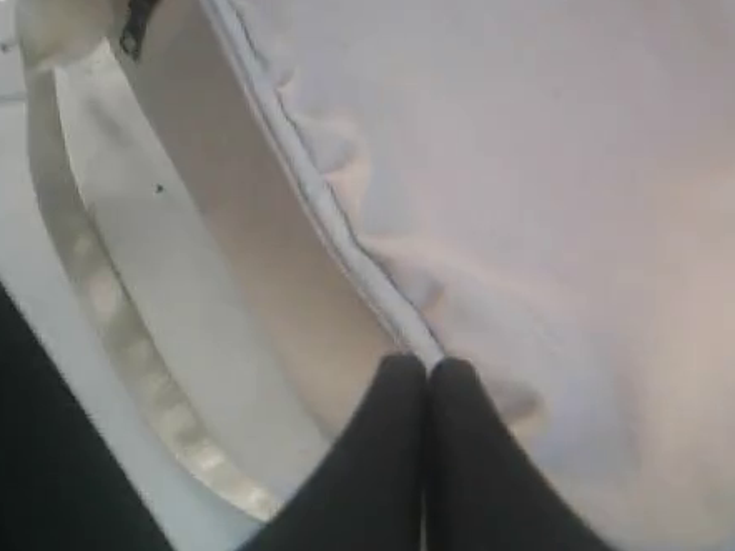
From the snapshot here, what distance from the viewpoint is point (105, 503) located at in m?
0.380

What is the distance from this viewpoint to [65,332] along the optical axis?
37.7 cm

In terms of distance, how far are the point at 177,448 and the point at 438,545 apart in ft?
0.950

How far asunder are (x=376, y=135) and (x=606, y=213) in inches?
3.41

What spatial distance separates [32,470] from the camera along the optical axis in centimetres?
39.3

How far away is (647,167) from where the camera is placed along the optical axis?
11.61 inches

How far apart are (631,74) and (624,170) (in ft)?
0.149

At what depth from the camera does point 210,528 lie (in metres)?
0.365

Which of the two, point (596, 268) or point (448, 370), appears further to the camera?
point (596, 268)

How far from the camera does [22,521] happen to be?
15.53 inches

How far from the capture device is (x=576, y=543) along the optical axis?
2.96 inches

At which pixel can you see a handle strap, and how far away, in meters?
(117, 320), 0.372 meters

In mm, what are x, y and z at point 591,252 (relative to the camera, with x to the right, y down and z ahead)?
(76, -8, 275)

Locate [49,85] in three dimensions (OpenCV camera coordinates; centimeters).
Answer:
(-14.4, -8.7, 38.0)

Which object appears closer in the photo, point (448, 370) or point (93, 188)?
point (448, 370)

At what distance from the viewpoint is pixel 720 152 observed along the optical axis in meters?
0.294

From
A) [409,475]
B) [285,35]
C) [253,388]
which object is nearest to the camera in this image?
[409,475]

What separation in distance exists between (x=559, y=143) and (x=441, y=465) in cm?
22.1
